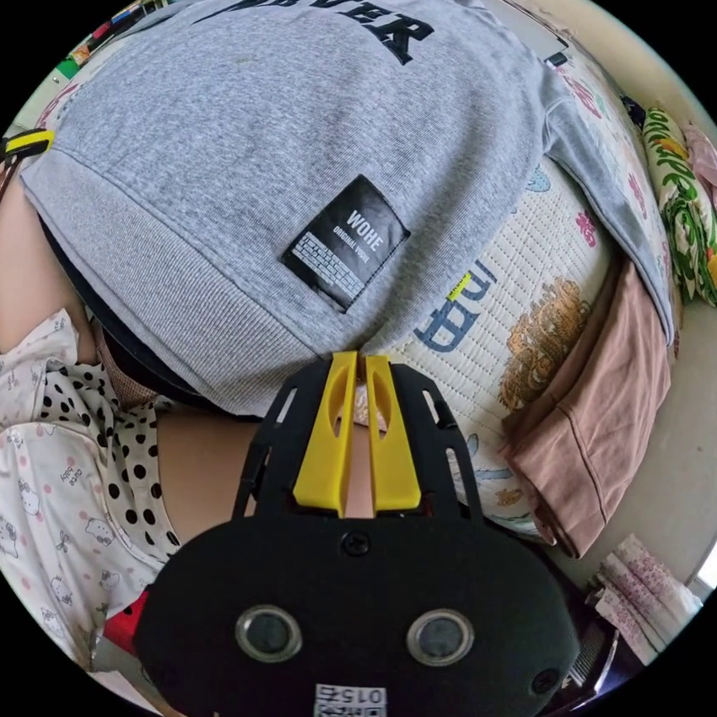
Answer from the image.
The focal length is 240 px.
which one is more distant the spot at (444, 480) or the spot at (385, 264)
Of the pair the spot at (444, 480) and the spot at (385, 264), the one farther out is the spot at (385, 264).
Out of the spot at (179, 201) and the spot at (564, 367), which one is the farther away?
Ranking the spot at (179, 201) and the spot at (564, 367) by depth, the farther comes out as the spot at (564, 367).
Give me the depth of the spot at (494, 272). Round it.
In camera coordinates, the spot at (494, 272) has a depth of 17 centimetres.
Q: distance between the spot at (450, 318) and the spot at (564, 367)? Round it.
The estimated distance from the spot at (564, 367) to the spot at (450, 318) is 15 centimetres.
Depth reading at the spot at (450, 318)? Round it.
The camera depth at the spot at (450, 318) is 16 centimetres.
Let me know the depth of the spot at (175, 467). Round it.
Along the camera's viewing axis, the spot at (175, 467) is 17 centimetres out.
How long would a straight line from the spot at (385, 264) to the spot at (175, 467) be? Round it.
From the spot at (385, 264) to the spot at (175, 467) it is 25 centimetres.
